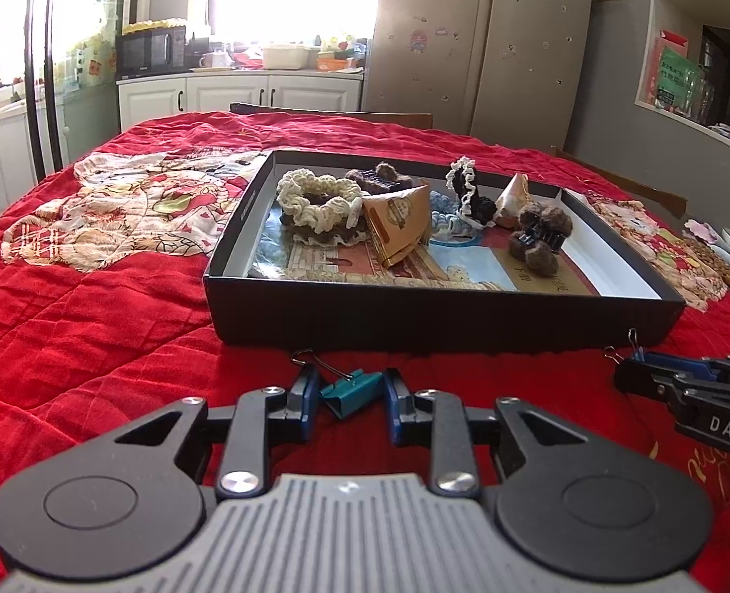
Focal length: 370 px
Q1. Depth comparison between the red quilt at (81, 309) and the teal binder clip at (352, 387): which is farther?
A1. the red quilt

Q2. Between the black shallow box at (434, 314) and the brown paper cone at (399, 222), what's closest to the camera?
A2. the black shallow box

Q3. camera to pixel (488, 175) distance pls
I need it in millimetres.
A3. 359 millimetres

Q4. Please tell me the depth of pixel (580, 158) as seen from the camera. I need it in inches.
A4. 54.4 inches

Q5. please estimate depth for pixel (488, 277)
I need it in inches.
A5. 10.1 inches

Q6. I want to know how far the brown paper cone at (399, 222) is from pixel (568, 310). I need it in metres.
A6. 0.120 metres

